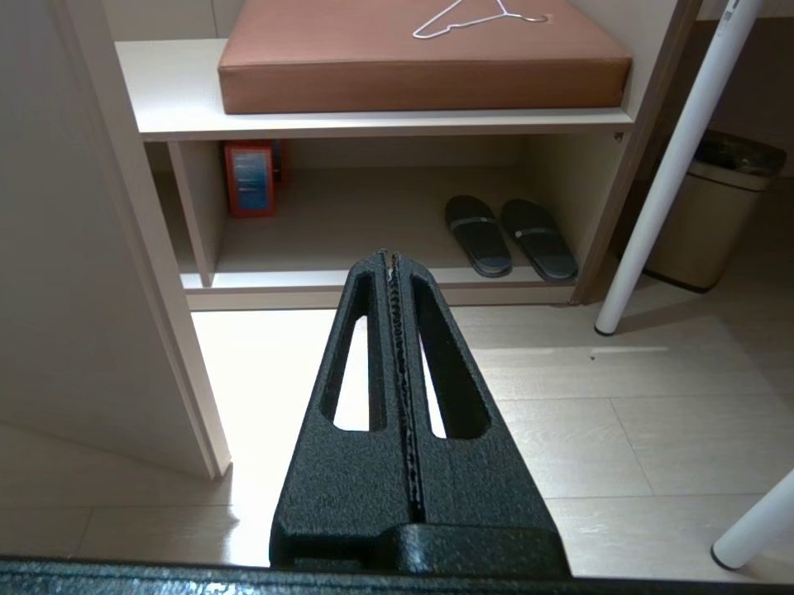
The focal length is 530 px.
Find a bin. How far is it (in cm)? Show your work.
Pixel: (736, 164)
Endpoints: (682, 286), (748, 139)
Span in pixels = sqrt((748 - 682)**2 + (286 - 139)**2) = 161 px
Real span ~ 31.4 cm
Distance = focal length * real span / span in pixels = 530 * 31.4 / 161 = 103.4 cm
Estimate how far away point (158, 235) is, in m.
0.578
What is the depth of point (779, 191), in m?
1.381
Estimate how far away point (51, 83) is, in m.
0.442
